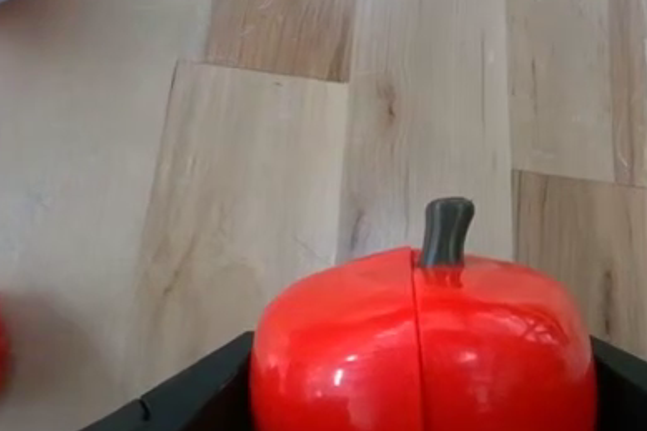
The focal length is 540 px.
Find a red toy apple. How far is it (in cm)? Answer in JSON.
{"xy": [424, 380], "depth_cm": 6.9}
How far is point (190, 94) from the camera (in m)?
0.131
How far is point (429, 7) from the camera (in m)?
0.150
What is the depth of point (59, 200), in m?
0.117
